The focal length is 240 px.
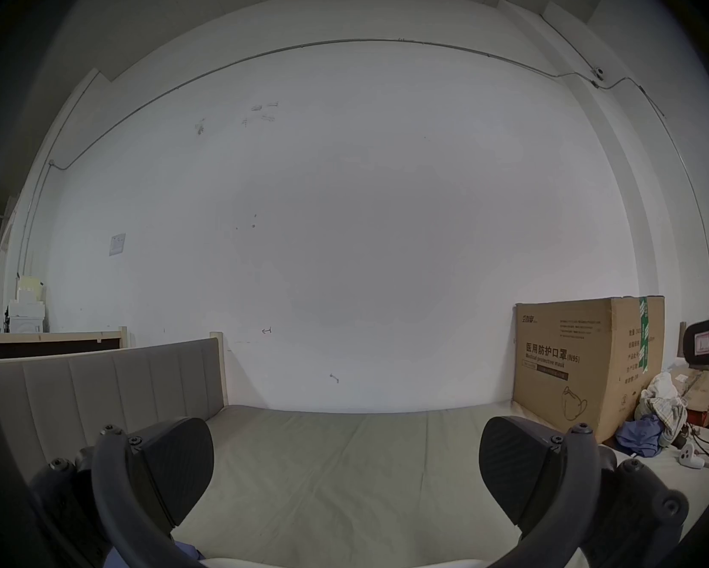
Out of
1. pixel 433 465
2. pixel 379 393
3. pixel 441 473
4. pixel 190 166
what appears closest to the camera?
pixel 441 473

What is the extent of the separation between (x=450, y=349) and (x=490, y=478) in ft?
3.673

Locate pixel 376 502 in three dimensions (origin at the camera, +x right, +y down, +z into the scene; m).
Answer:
(0.060, 0.526, 0.425)

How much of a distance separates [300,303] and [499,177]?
1316mm

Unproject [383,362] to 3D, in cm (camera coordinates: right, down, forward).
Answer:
(13.9, 36.4, 108.9)

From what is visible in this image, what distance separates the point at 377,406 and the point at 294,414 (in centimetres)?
39.9

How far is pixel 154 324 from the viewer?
3.815ft

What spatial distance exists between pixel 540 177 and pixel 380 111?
3.571ft

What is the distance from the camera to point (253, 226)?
120.2cm

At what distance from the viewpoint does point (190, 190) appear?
1260mm

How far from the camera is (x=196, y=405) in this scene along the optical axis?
0.807 meters

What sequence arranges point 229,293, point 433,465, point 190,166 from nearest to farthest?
1. point 433,465
2. point 229,293
3. point 190,166

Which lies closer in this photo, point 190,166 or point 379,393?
point 379,393

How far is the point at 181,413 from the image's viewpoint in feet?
2.294

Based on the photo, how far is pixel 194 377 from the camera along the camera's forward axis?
841 millimetres

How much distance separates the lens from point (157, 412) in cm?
58.0

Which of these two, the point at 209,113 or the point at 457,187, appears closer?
the point at 457,187

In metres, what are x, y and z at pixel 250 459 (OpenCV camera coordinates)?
(-0.332, 0.559, 0.594)

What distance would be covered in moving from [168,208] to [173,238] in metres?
0.249

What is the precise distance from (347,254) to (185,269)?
95.7 centimetres

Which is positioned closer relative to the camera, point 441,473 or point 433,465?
point 441,473

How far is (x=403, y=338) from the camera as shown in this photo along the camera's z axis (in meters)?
1.098

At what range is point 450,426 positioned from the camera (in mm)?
825
